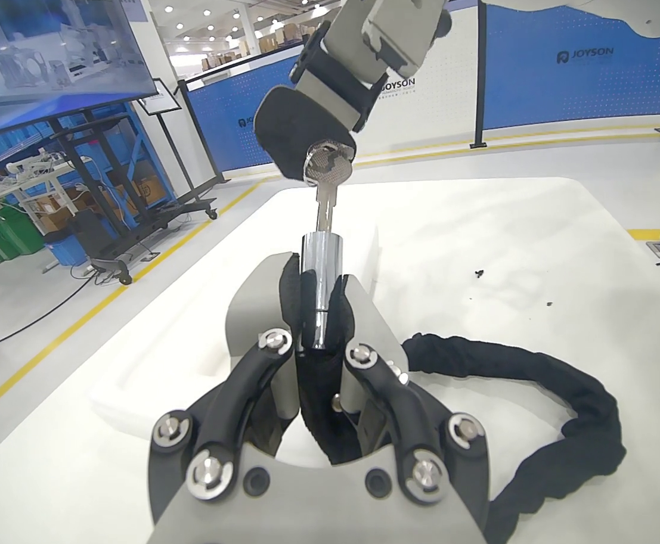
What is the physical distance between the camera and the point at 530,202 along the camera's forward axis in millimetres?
451

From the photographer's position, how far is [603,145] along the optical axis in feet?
6.92

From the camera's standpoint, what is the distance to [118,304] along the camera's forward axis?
5.257 feet

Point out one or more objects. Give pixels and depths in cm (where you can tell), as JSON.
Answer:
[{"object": "black fabric-covered chain lock", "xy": [569, 381]}, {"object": "silver key", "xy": [327, 189], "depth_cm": 13.9}]

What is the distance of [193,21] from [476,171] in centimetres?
416.7

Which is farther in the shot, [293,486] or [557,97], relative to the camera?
[557,97]

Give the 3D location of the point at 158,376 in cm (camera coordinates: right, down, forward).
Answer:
(-14.5, 8.8, 22.9)

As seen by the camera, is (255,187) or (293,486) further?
(255,187)

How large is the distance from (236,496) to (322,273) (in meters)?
0.08

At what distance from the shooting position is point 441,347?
0.23 metres

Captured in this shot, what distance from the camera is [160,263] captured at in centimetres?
197.9

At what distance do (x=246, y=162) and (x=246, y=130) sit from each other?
1.211 ft

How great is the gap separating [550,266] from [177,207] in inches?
110.09

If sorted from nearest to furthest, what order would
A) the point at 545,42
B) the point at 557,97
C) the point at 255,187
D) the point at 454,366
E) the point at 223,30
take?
the point at 454,366, the point at 545,42, the point at 557,97, the point at 255,187, the point at 223,30

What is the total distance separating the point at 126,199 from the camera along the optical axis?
7.733ft

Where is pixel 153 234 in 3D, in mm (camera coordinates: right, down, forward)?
(-1596, -342, 2505)

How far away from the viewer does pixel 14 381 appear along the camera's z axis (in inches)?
47.24

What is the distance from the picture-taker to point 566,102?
7.212 ft
